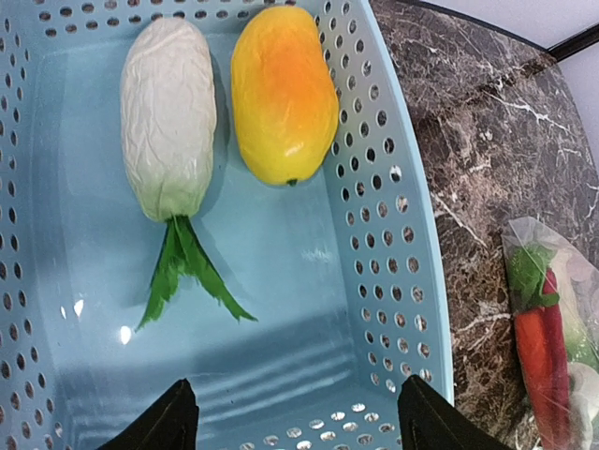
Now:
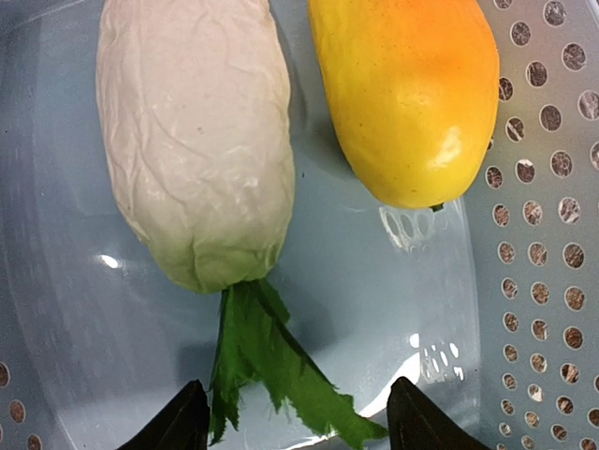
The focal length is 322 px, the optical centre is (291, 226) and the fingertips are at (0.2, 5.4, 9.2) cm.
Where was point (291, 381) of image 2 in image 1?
[201, 271]
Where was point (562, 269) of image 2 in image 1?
[381, 232]
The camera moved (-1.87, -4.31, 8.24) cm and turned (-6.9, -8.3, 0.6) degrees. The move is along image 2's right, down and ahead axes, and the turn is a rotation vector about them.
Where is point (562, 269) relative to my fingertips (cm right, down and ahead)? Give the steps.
Match in image 1: (381, 232)
Lens distortion: too large to triangulate
Depth ≈ 8.1 cm
Right of the camera ≈ 9.1 cm
Down from the camera ≈ 1.5 cm
From the fingertips = (right, down, depth) − fingertips = (9.1, 1.5, 8.1) − (0.2, 5.4, 9.2) = (8.9, -3.9, -1.1) cm
Would the fingertips close on that exact spot? no
